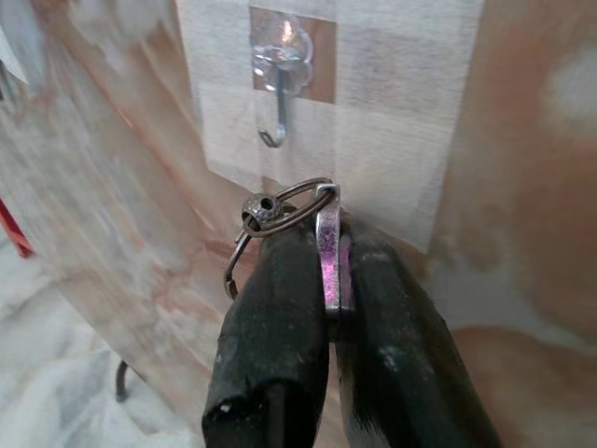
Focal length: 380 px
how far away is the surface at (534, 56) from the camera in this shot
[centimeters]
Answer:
roughly 7.2 centimeters
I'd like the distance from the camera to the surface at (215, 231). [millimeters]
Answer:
roughly 197 millimeters
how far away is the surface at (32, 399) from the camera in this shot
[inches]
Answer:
roughly 37.0 inches
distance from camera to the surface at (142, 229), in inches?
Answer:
roughly 10.7 inches
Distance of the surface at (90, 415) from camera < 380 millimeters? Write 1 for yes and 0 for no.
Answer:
0
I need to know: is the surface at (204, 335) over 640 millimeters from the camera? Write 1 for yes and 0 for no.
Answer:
0
